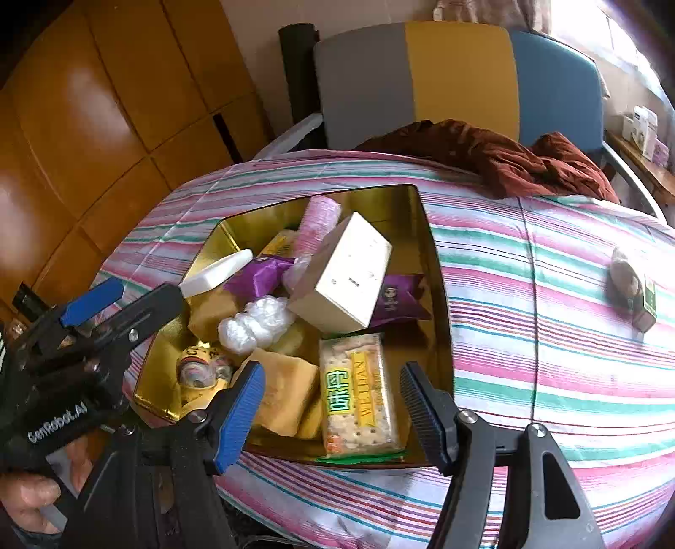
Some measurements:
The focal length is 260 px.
The depth of the spot at pixel x=467, y=289 is 9.1 inches.
The distance from the camera to the spot at pixel x=496, y=123 is 23.4 inches.
Between the spot at pixel x=277, y=279 and the spot at pixel x=301, y=485, the object deeper in the scene is the spot at pixel x=277, y=279.
The camera is separated from the spot at pixel x=420, y=279 by 8.9 inches.
From where the picture was taken, the spot at pixel x=442, y=143 is about 14.2 inches away.
From the lens, the spot at pixel x=154, y=146 is about 28.1 inches away.
The segment joining the spot at pixel x=277, y=279 and the spot at pixel x=301, y=485 has a length of 7.5 inches.
The distance of the spot at pixel x=442, y=143 from the spot at pixel x=420, y=279 is about 11.9 inches.
